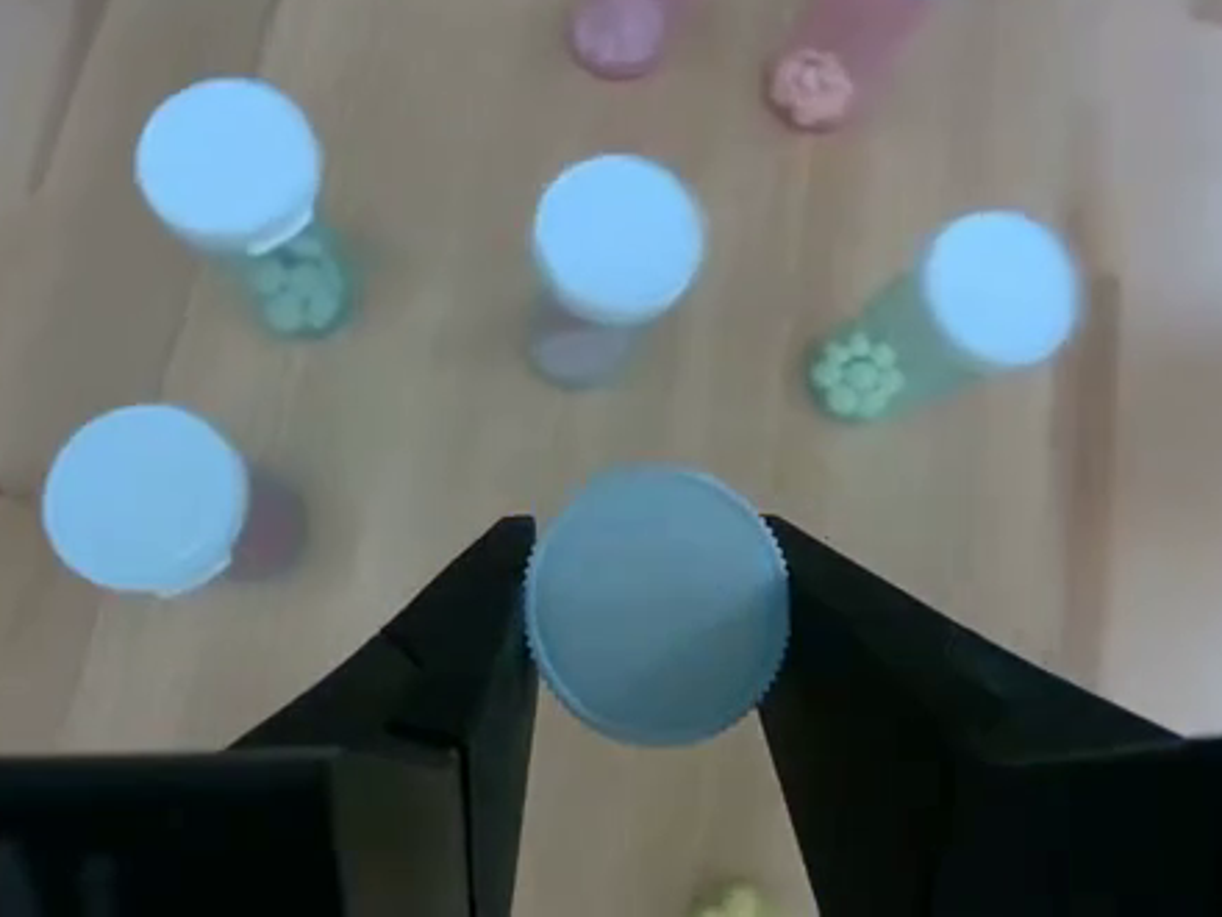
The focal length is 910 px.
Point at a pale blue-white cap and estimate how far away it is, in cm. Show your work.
Pixel: (656, 584)
Edges: (656, 465), (656, 743)
Apparent span = 743 − 465 = 278 px
Physical span ≈ 2.7 cm
Depth = focal length × physical span ÷ apparent span = 910 × 2.7 ÷ 278 = 8.8 cm
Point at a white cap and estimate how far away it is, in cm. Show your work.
Pixel: (620, 220)
Edges: (534, 240), (704, 240)
Apparent span = 704 − 534 = 170 px
Physical span ≈ 2.6 cm
Depth = focal length × physical span ÷ apparent span = 910 × 2.6 ÷ 170 = 13.9 cm
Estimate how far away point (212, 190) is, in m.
0.13
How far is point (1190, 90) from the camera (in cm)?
28.3
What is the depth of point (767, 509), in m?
0.19
